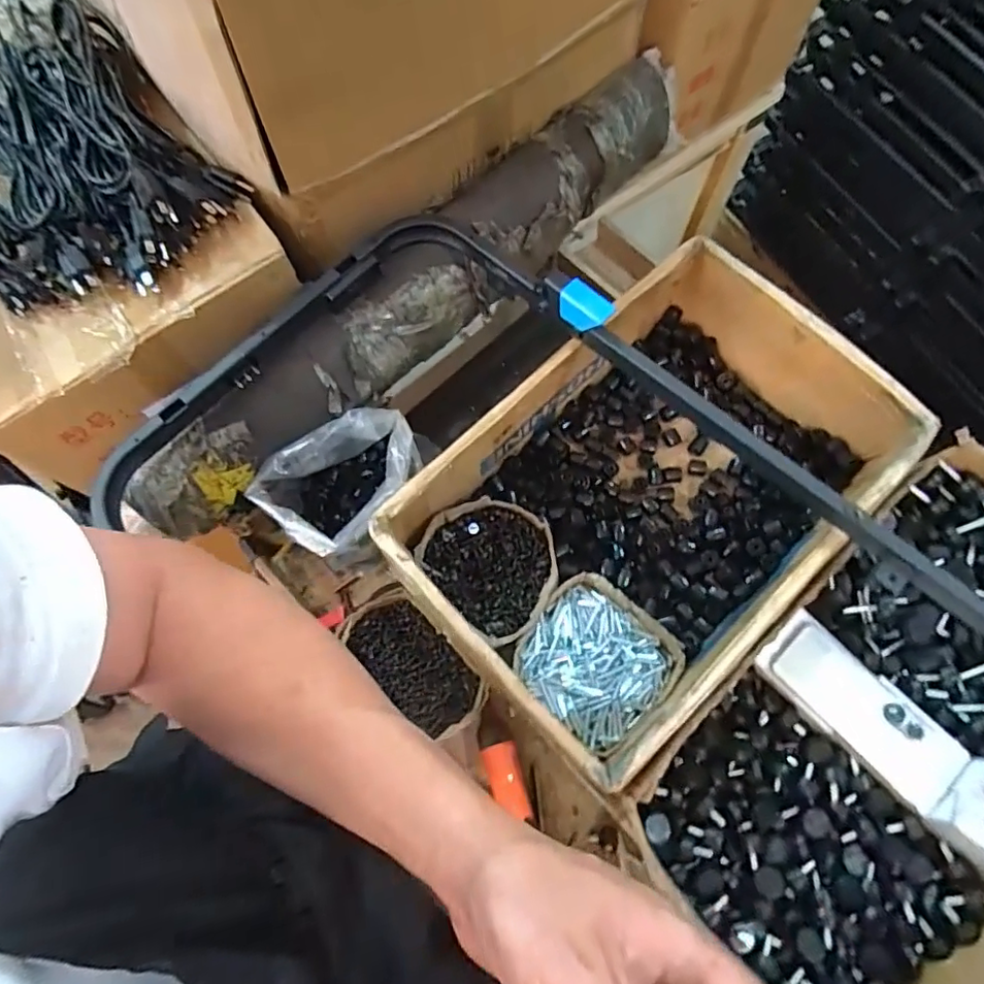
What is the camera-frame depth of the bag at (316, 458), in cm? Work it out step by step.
Opposite edges: (397, 410), (301, 548)
Physical size across the view ≈ 19.6 cm
Size in the image = √((397 - 301)² + (548 - 410)²) = 168 px
Focal length ≈ 600 px
Depth = focal length · physical size / size in the image = 600 · 19.6 / 168 = 70.0 cm
